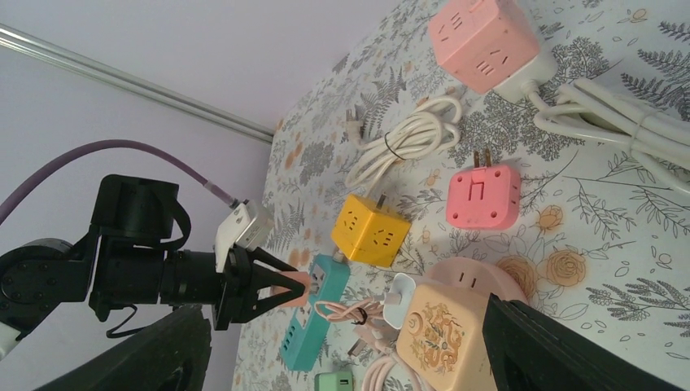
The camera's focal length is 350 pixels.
So the gripper opens to 30 mm. Is the plug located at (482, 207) narrow enough for it? True or false?
false

The yellow cube adapter stays where it is. Does the plug need to be moved left or right to reach it?
left

